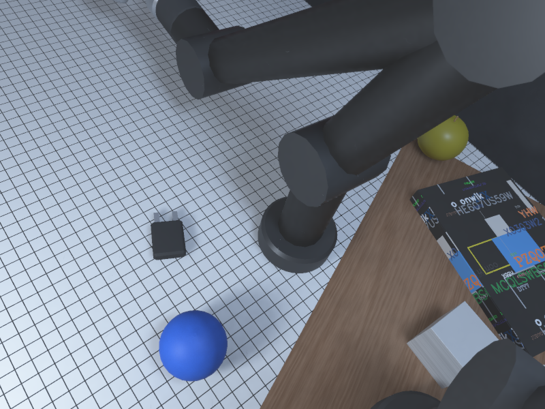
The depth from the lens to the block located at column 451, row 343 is 444 mm.
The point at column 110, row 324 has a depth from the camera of 448 mm.
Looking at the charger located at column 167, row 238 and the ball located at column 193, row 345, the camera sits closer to the ball.
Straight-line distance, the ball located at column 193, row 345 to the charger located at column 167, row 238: 152 mm.
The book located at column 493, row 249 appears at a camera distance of 567 mm.
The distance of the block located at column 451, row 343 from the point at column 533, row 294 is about 175 mm.
